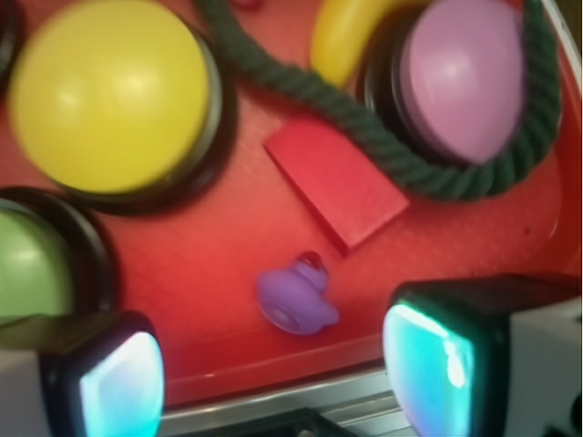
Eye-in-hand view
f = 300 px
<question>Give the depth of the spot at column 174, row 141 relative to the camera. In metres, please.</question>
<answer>0.098 m</answer>
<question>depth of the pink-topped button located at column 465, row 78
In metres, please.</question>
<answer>0.100 m</answer>
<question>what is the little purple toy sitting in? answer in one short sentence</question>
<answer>the little purple toy is sitting in a red tray.</answer>
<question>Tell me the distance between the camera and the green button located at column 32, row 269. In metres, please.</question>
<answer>0.097 m</answer>
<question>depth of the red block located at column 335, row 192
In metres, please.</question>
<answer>0.118 m</answer>
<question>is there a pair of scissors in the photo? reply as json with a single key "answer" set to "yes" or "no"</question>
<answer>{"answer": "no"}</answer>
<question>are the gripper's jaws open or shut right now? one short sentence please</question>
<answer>the gripper's jaws are open.</answer>
